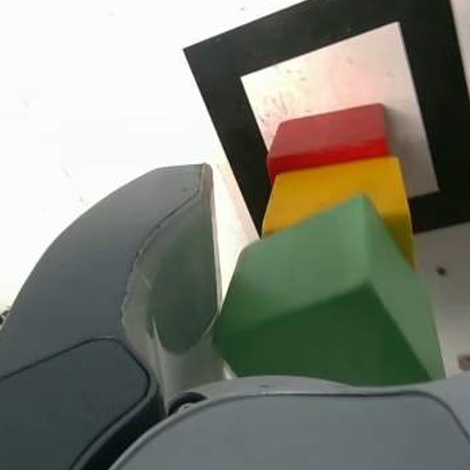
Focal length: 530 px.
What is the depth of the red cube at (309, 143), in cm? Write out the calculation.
Actual span ≈ 4.1 cm
Endpoints: (268, 154), (385, 126)
Apparent span = √((385 - 268)² + (154 - 126)²) = 120 px
Distance = focal length · actual span / apparent span = 530 · 4.1 / 120 = 18.1 cm
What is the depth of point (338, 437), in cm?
5.5
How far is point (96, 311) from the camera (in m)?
0.079
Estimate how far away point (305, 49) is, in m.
0.200
